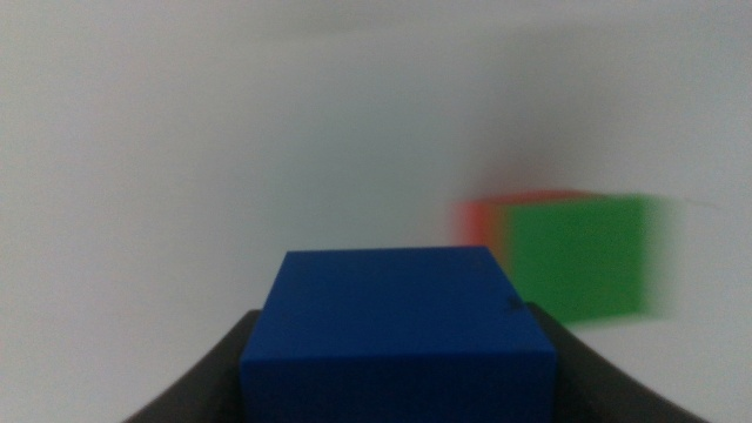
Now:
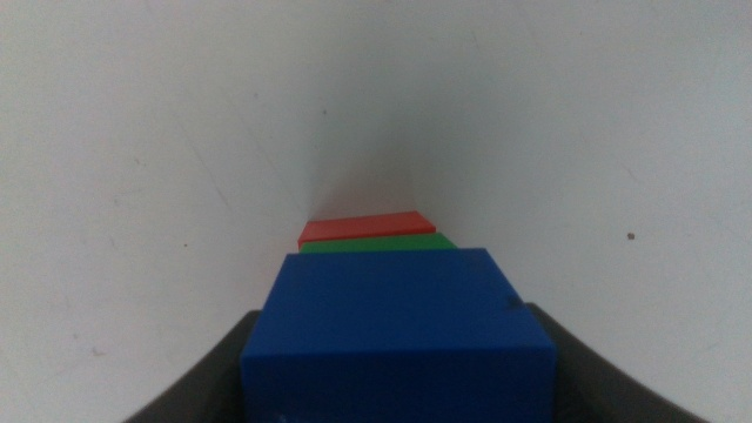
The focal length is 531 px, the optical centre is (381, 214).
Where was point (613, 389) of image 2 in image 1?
on the gripper
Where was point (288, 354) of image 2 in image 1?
on the gripper
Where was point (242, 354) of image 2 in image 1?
on the gripper
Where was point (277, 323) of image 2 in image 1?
on the gripper
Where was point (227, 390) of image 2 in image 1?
on the gripper
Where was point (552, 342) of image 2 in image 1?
on the gripper
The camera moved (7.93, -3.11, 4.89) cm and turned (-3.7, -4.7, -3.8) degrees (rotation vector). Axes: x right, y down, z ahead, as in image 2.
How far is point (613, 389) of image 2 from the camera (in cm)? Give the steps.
In image 1: it moves with the camera, so can't triangulate
Depth ≈ 8.0 cm
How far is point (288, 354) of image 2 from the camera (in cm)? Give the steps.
In image 1: it moves with the camera, so can't triangulate
Depth ≈ 9.3 cm
